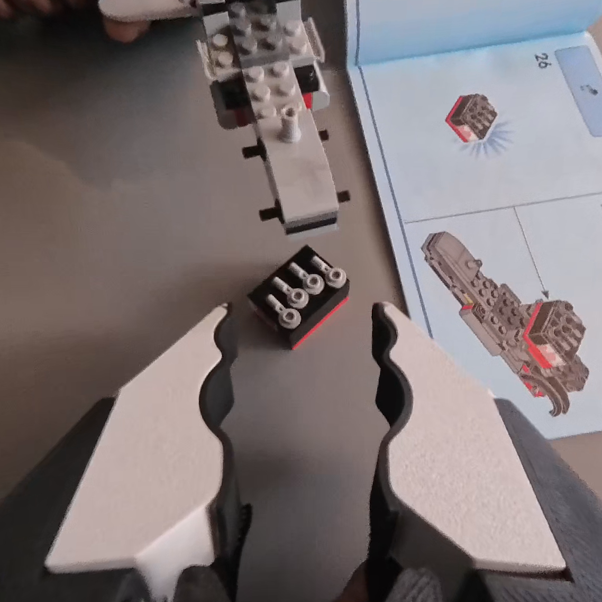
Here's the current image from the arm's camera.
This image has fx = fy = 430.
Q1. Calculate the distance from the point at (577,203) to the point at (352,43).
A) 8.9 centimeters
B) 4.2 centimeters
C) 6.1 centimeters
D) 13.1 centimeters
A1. D

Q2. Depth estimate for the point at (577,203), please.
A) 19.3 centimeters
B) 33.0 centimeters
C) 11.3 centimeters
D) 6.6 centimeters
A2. A

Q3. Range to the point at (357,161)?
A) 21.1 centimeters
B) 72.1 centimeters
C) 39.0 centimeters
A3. A

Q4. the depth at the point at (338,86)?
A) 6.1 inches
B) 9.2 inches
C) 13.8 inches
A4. B

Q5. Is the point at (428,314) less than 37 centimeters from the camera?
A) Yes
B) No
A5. A

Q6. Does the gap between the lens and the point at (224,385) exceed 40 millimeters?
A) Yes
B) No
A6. A

